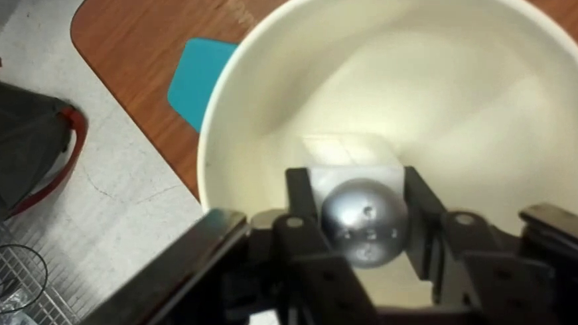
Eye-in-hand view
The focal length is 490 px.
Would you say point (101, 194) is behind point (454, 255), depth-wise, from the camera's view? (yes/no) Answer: yes
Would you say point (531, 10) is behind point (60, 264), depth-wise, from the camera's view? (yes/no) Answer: no
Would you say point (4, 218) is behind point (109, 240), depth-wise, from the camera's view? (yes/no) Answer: no
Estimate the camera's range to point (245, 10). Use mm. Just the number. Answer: 221
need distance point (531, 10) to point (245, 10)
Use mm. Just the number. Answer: 126
